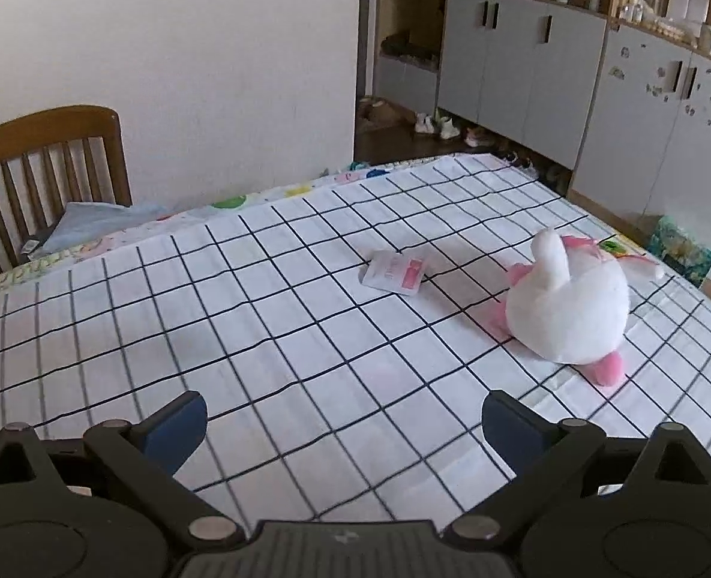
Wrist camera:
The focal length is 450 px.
I'm wondering how far point (280, 341) is from point (632, 121). Measure in centimeters. Format: JSON
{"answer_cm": 196.0}

How far is point (30, 395) from me, looking through this camera? Measure in centimeters. Format: JSON
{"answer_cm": 27.5}

how far is it point (60, 328) to point (672, 149)
Measure in centimeters. Format: JSON
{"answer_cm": 207.9}

